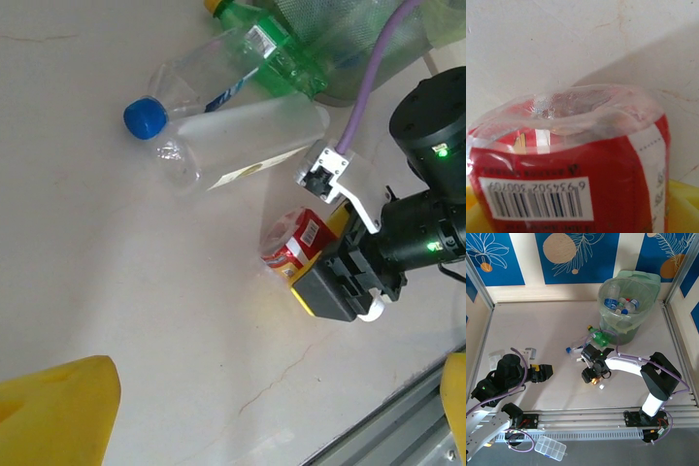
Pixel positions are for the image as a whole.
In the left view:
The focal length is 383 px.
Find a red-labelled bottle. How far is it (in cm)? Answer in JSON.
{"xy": [288, 250], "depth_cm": 33.1}
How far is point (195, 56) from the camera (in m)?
0.344
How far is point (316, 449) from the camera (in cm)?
33.5
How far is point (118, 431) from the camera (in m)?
0.257
